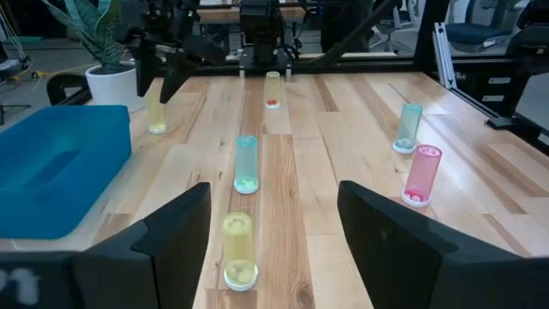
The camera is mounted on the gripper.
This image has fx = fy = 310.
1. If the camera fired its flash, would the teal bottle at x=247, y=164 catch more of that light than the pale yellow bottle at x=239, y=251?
no
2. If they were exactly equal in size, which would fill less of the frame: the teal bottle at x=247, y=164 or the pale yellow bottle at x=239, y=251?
the teal bottle
